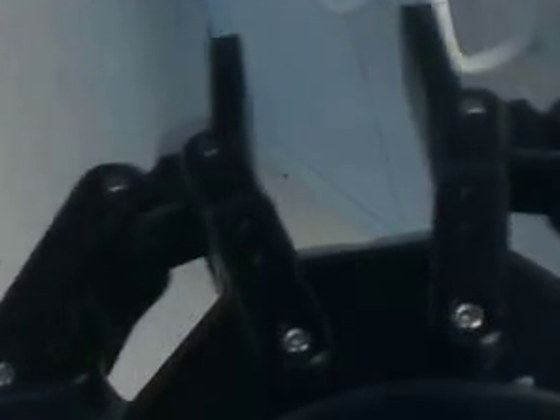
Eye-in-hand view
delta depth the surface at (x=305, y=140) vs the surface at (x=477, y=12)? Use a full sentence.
Along the optical axis, the surface at (x=305, y=140) is offset behind the surface at (x=477, y=12) by 21.6 cm.
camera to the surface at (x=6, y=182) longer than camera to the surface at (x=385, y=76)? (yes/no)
Yes.
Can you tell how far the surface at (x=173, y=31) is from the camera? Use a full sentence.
The distance from the camera to the surface at (x=173, y=31) comes out to 59.7 cm.
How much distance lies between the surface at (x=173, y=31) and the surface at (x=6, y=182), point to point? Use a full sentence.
The actual distance between the surface at (x=173, y=31) and the surface at (x=6, y=182) is close to 11.7 cm.
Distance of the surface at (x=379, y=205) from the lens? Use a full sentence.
From the viewpoint of this photo, the surface at (x=379, y=205) is 50.2 cm away.
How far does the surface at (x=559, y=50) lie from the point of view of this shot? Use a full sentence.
The camera is separated from the surface at (x=559, y=50) by 31.0 cm.
